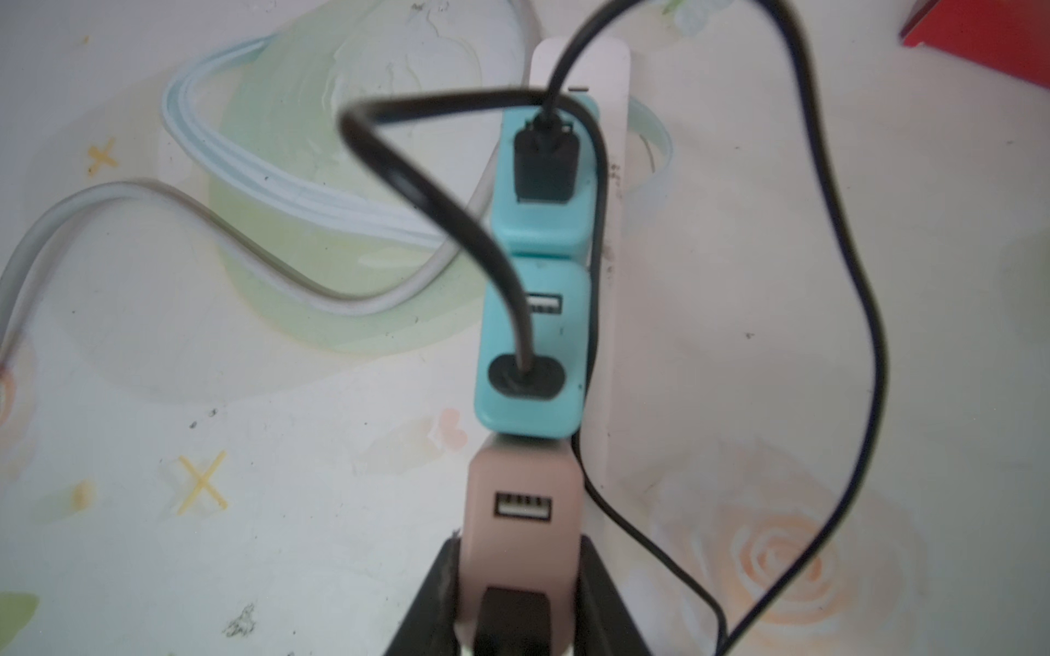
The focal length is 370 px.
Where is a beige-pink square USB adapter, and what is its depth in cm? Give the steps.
Pixel: (519, 500)
Endpoints: (461, 539), (580, 548)
Apparent span = sqrt((580 - 461)^2 + (548 - 539)^2) = 119 px
True span ≈ 2.6 cm
Distance from the camera = focal length * true span / apparent span = 370 * 2.6 / 119 = 8.1 cm
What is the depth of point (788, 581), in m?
0.134
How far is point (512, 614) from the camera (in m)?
0.072
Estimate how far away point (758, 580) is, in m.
0.135
